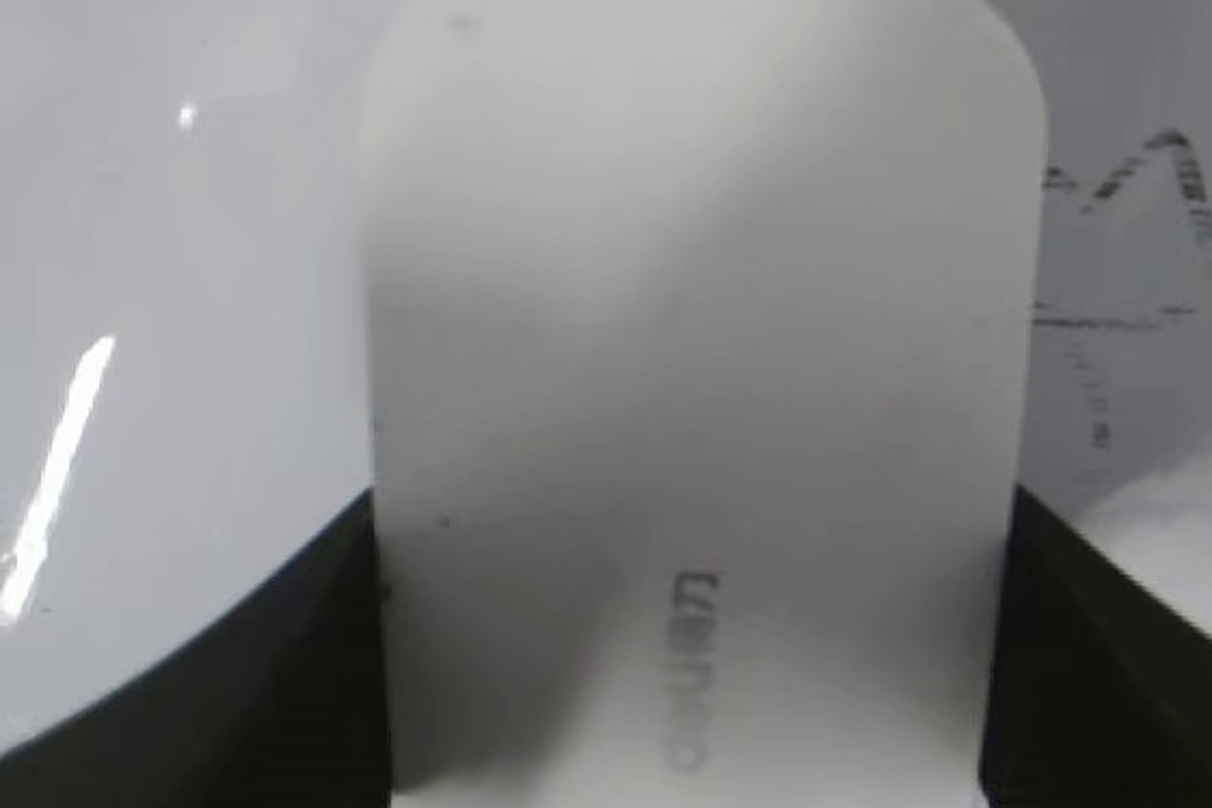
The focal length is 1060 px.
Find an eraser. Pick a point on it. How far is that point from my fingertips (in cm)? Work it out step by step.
Where the fingertips would meet: at (686, 550), depth: about 12.1 cm
Eraser: at (694, 370), depth: about 9.5 cm
Forward = object depth - fingertip depth = 9.5 - 12.1 = -2.6 cm
Right of the fingertips: about 0.1 cm
Down from the fingertips: about -2.2 cm
Distance = sqrt(forward^2 + right^2 + down^2) = sqrt((-2.6)^2 + 0.1^2 + (-2.2)^2) = 3.4 cm
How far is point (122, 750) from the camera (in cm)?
7.1
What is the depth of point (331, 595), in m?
0.091
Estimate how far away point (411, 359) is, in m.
0.096
